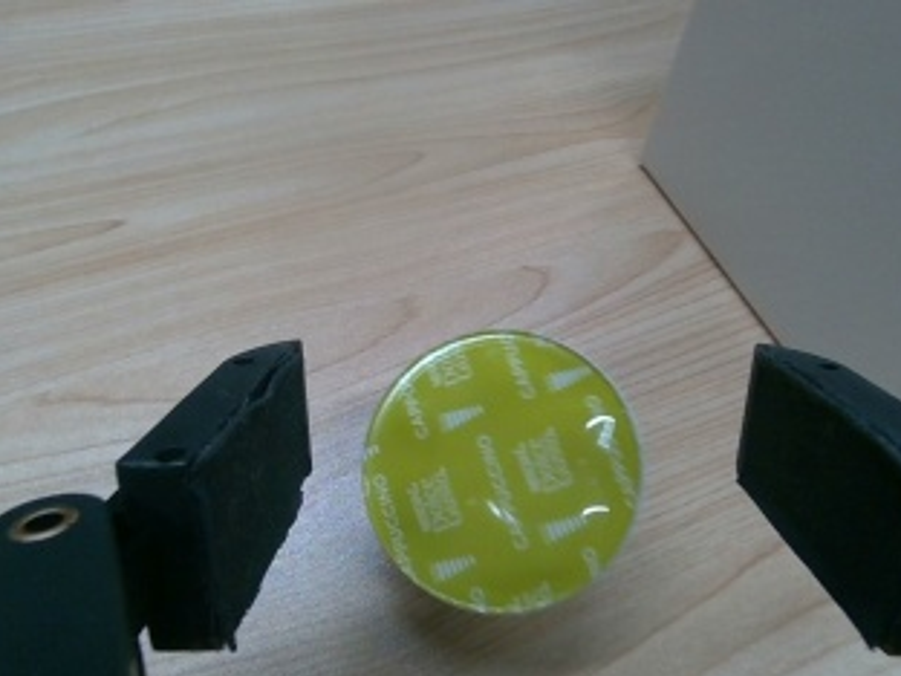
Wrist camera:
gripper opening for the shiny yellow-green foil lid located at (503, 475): 5.2 cm
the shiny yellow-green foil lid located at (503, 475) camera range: 11.5 cm
